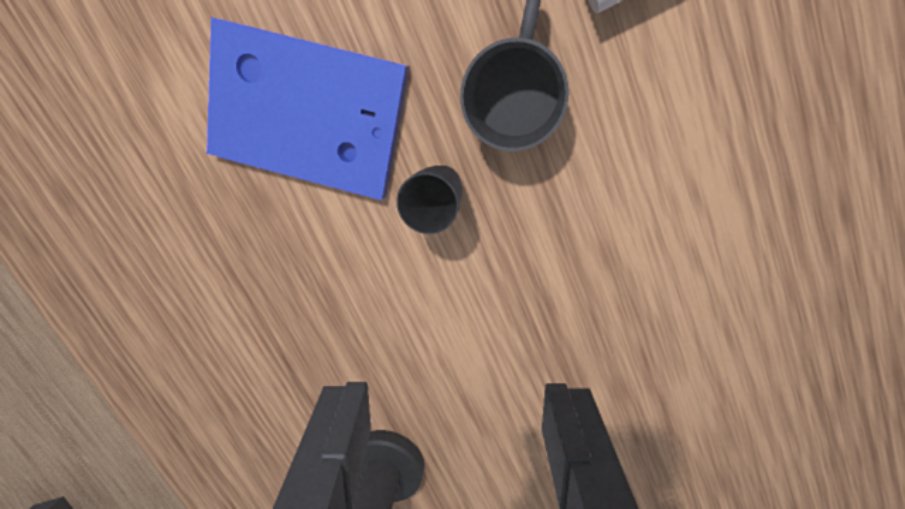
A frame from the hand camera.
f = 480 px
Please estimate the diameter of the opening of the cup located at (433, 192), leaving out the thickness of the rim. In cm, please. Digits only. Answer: 4.6
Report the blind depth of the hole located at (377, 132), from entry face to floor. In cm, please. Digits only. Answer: 0.4
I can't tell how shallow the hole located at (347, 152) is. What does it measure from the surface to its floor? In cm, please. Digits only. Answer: 1.2
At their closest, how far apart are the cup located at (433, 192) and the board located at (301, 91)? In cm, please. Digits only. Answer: 2.9
